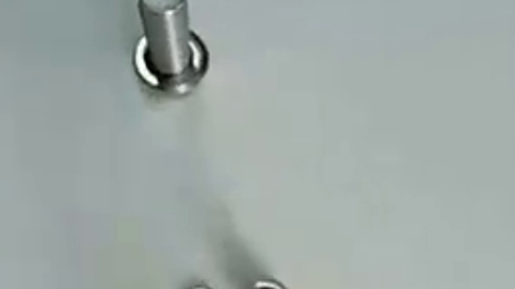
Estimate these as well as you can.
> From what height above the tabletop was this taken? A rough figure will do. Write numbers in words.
Eight inches.
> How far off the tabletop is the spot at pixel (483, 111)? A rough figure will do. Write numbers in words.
Zero inches.
